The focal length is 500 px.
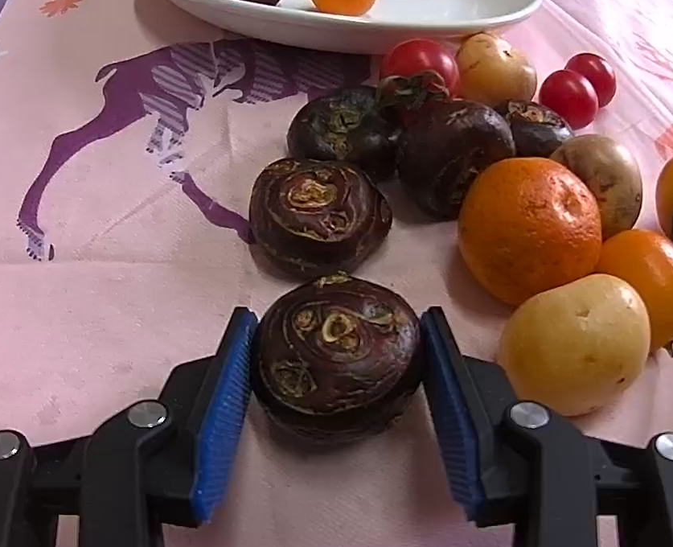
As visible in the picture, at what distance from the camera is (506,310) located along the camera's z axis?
0.152 meters

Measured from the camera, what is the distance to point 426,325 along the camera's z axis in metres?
0.115

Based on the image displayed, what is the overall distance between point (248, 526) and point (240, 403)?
0.114 ft

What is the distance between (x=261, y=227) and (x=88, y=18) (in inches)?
8.23

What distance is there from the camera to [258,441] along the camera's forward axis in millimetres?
123

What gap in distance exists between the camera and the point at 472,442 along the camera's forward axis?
3.10 inches

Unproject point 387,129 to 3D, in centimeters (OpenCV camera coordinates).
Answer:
(1.8, -5.1, 17.1)

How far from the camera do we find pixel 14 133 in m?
0.181

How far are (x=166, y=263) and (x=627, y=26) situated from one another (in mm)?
373

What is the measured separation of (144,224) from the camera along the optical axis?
0.162 metres

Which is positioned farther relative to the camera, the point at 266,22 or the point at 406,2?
the point at 406,2

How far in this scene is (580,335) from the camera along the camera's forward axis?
109 millimetres

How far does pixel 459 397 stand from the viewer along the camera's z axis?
90mm

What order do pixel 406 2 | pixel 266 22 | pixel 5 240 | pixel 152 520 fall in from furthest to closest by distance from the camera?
1. pixel 406 2
2. pixel 266 22
3. pixel 5 240
4. pixel 152 520

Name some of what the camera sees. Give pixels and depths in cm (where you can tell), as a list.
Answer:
- white oval plate (343, 30): 19.1 cm
- dark brown water chestnut (338, 379)

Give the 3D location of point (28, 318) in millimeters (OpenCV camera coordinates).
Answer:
(-95, 17, 133)

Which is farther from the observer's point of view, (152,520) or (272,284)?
(272,284)

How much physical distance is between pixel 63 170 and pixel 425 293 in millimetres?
145
